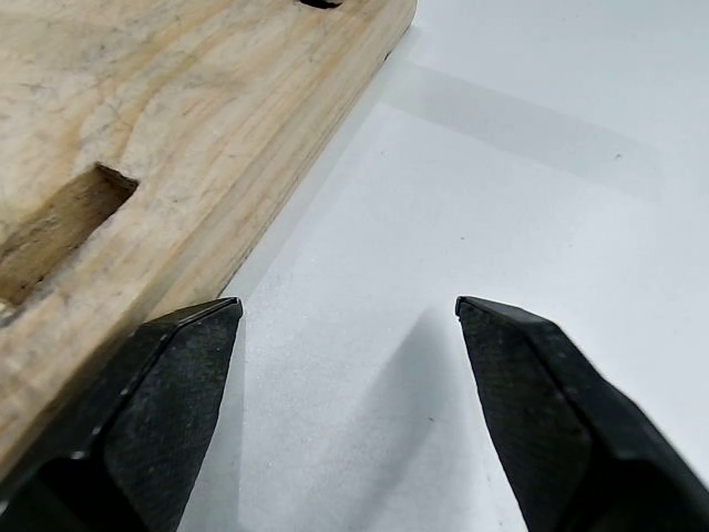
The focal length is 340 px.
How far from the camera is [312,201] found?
0.428 feet

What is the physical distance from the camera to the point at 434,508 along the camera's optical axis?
9.0 centimetres

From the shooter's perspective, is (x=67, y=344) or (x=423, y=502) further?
(x=423, y=502)

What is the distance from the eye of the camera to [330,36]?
12.3cm

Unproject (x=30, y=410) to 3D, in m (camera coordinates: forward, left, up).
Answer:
(0.062, 0.060, -0.023)

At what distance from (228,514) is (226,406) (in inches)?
1.07

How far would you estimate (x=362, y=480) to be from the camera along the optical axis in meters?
0.09

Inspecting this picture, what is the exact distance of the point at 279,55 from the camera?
0.376 feet

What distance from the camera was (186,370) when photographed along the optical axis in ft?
0.22

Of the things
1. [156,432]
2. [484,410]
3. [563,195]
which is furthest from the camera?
[563,195]

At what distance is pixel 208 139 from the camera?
0.09 meters

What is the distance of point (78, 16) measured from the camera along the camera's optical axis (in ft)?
0.36

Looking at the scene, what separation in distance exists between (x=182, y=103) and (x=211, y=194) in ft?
0.10

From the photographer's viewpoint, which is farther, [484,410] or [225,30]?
[225,30]

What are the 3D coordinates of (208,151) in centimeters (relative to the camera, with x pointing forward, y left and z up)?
(9.1, 3.8, 3.7)

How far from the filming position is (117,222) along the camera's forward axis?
7.8 centimetres

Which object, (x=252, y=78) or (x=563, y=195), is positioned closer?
(x=252, y=78)

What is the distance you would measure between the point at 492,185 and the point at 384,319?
2.95 inches

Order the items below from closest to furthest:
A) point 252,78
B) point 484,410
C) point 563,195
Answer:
point 484,410, point 252,78, point 563,195

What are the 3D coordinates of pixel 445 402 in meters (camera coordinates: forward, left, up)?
(0.102, -0.029, -0.035)

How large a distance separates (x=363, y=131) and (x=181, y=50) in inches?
2.85

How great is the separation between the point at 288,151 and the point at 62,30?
0.08 meters
